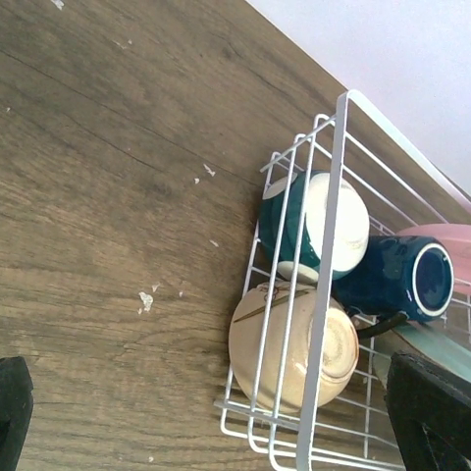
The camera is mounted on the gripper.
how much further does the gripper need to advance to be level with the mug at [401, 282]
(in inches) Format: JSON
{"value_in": 9.1}
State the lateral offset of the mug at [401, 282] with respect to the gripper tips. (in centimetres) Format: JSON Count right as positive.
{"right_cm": 17.9}
